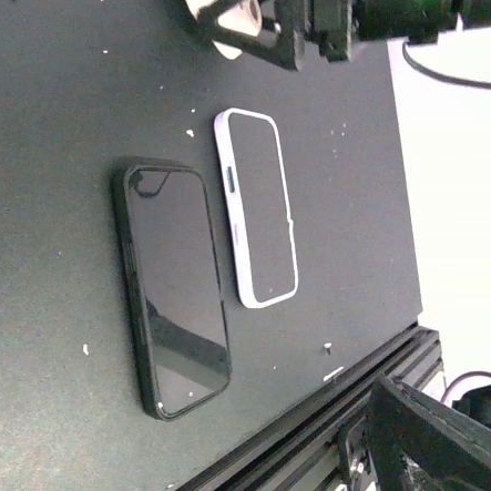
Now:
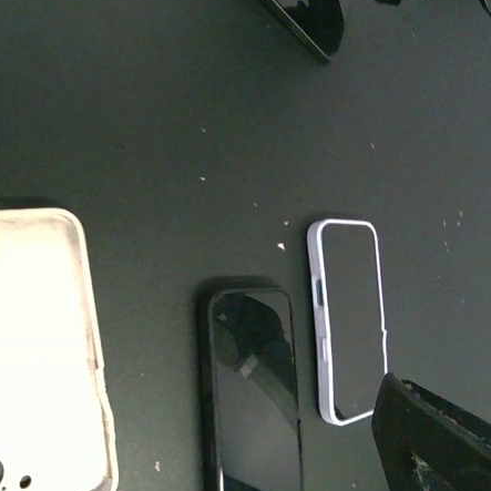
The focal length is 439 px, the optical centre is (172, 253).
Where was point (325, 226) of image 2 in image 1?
[230, 115]
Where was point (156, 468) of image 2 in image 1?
[84, 351]
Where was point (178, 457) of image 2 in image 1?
[107, 339]
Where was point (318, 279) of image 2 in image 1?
[228, 166]
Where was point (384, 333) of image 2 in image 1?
[290, 223]
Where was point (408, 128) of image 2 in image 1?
hidden
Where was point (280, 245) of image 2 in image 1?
[190, 132]
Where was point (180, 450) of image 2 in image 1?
[108, 332]
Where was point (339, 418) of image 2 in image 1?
[257, 301]
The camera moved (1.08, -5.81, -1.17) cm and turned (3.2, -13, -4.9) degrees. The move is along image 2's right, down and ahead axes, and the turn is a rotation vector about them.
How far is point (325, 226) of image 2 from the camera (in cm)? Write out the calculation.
Same point in image 1: (230, 115)
Lens distortion: small
With the camera's turn undone = (230, 115) rotated by (-3.2, 13, 4.9) degrees = (346, 144)
Shift in y = 144 - 226 = -82 px
Pixels from centre = 144 - 253 = -109 px
Depth = (focal length * move down - pixels from centre * move ahead) / shift = (439 * (-5.81) - (-109) * (-1.17)) / (-82) = (-2550.59 - 127.53) / (-82) = -2678.12 / (-82) = 32.7 cm
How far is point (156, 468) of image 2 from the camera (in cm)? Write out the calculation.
Same point in image 1: (84, 351)
Lens distortion: small
With the camera's turn undone = (84, 351) rotated by (-3.2, 13, 4.9) degrees = (175, 371)
Shift in y = 371 - 468 = -97 px
Pixels from centre = 371 - 253 = 118 px
Depth = (focal length * move down - pixels from centre * move ahead) / shift = (439 * (-5.81) - 118 * (-1.17)) / (-97) = (-2550.59 - (-138.06)) / (-97) = -2412.53 / (-97) = 24.9 cm
